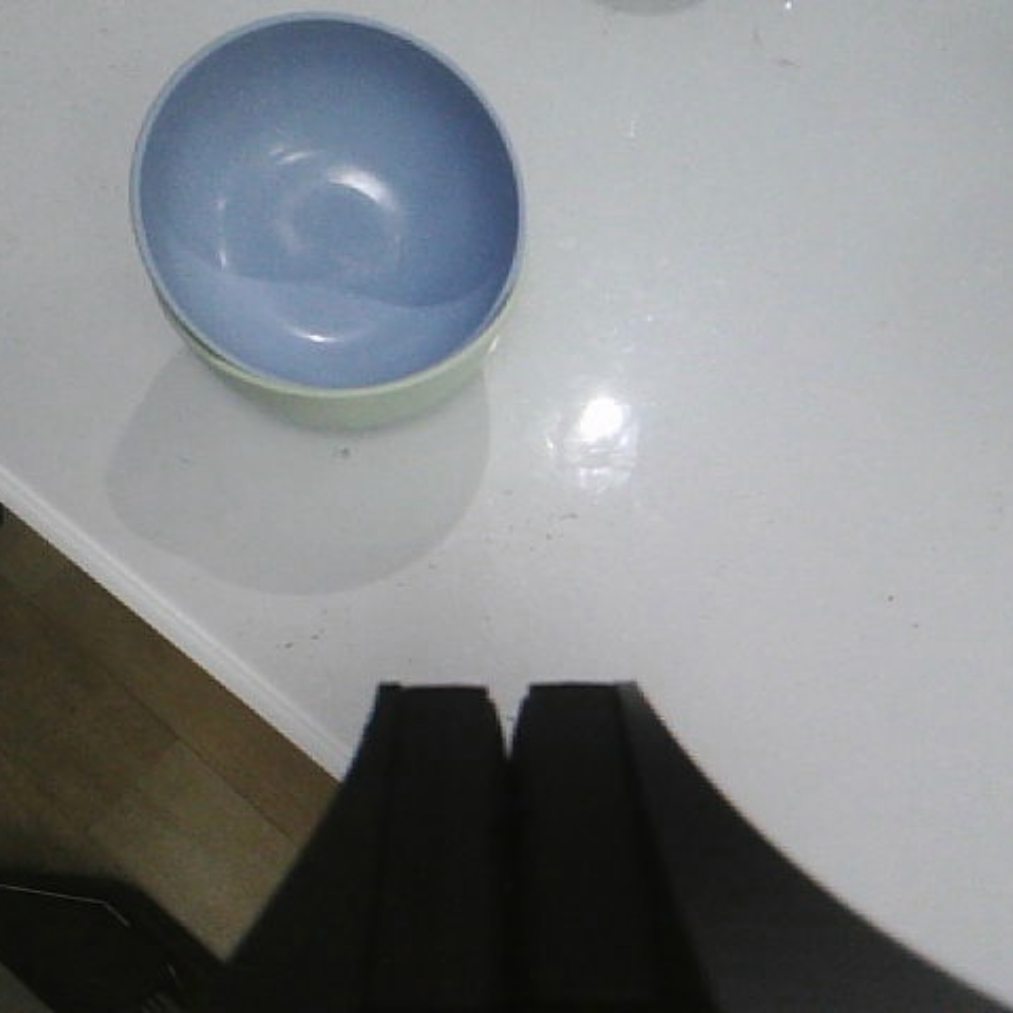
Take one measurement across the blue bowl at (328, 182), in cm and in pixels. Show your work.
Real size ≈ 13.5 cm
Edges: (134, 148), (517, 282)
Apparent size = √((517 − 134)² + (282 − 148)²) = 406 px
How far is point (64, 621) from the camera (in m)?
1.14
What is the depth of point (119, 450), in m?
0.40
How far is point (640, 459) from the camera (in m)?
0.41
